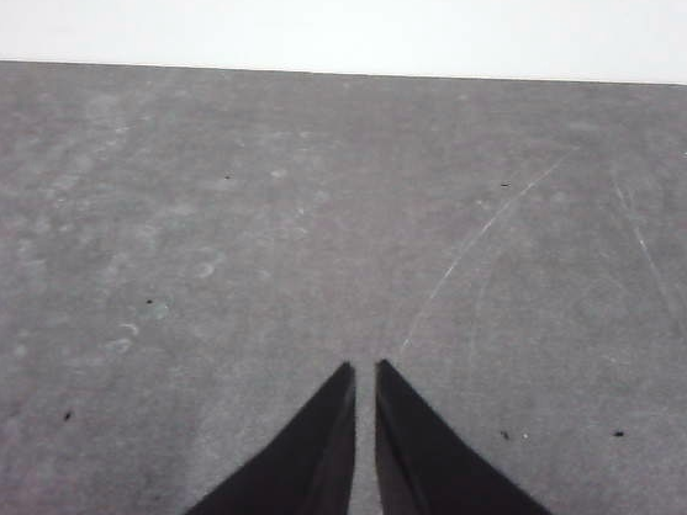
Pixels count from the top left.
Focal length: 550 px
camera range to the point at (x=47, y=139): 50 centimeters
estimated depth of the point at (x=327, y=509): 9 centimeters
proximity winner the point at (x=311, y=509) vs the point at (x=492, y=300): the point at (x=311, y=509)
camera-to-point at (x=437, y=472) distance: 8 centimeters
less depth (the point at (x=212, y=152) vs the point at (x=143, y=24)): the point at (x=212, y=152)
Euclidean distance the point at (x=492, y=300) to the point at (x=47, y=139): 40 centimeters
direct distance the point at (x=212, y=152)–the point at (x=437, y=472): 45 centimeters
